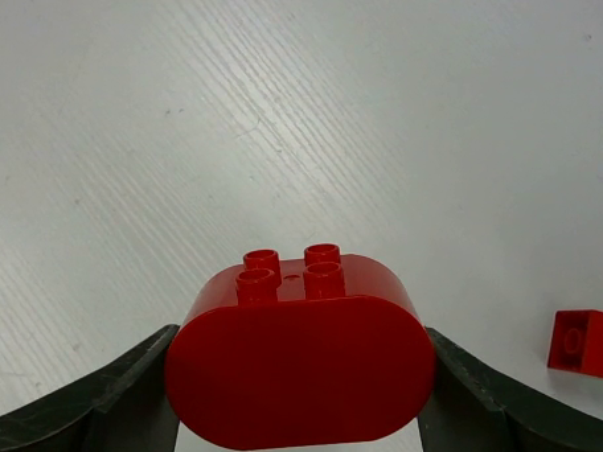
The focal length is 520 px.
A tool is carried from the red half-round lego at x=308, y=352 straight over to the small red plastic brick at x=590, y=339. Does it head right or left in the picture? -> Right
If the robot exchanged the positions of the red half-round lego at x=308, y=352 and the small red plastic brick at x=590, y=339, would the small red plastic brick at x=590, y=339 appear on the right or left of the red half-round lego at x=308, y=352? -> Left
